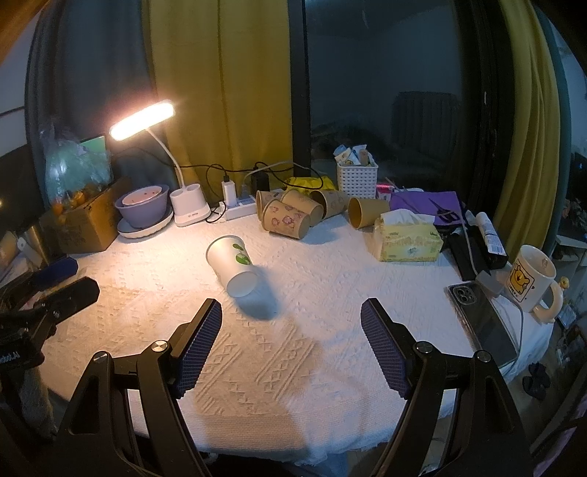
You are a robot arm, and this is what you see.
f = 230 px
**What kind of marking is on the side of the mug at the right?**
The cream-coloured mug has a round, emblem-like design printed on its side.

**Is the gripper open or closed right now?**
The gripper is open, with a wide gap between its two black fingers.

**Which one is closer up, the tissue box at (407, 238) or the spot at pixel (269, 428)?**
The spot at pixel (269, 428).

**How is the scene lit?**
A bright desk lamp glows at the left, while the windows behind the table are dark.

